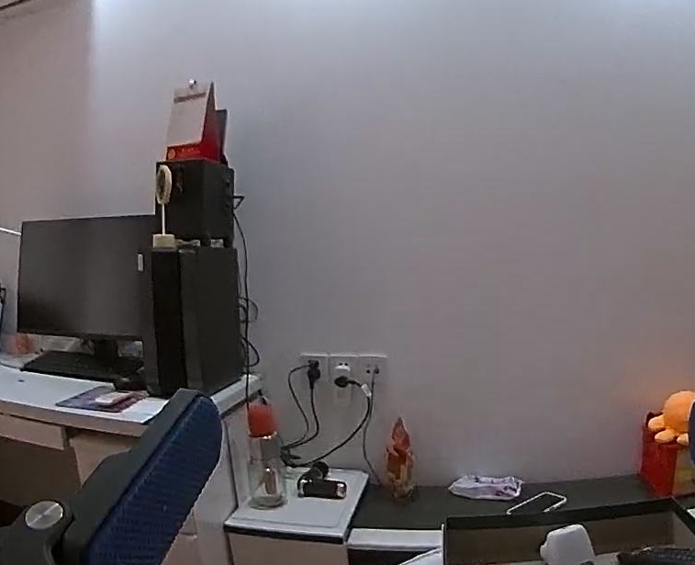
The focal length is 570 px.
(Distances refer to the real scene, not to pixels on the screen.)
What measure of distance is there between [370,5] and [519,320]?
102.0 centimetres

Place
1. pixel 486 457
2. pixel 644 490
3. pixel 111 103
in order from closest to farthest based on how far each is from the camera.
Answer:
pixel 644 490, pixel 486 457, pixel 111 103

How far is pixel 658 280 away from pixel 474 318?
541 millimetres

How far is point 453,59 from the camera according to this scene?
1.510m

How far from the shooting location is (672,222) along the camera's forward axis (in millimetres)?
1405

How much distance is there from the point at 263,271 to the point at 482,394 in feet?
2.326

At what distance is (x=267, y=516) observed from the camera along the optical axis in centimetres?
131.3

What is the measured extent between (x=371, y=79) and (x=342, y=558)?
127.4 cm

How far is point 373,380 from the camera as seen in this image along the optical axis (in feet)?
5.184

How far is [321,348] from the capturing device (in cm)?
160.7

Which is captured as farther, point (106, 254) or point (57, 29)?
point (57, 29)

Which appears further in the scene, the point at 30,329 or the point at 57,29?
the point at 57,29

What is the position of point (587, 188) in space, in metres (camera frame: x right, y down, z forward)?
(0.659, -0.255, 1.450)

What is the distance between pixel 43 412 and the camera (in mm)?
1176

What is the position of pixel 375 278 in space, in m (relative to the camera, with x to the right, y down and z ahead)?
(0.078, -0.010, 1.570)

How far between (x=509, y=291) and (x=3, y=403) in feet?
4.500

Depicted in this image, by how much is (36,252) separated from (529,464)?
1625 millimetres

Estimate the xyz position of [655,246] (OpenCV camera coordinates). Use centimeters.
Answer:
(85.9, -8.9, 141.7)

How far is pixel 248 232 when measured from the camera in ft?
5.375

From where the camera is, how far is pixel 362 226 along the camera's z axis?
1.572m

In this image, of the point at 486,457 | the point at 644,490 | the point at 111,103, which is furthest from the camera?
the point at 111,103

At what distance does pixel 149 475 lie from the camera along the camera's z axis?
9.2 cm

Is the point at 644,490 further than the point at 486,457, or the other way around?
the point at 486,457
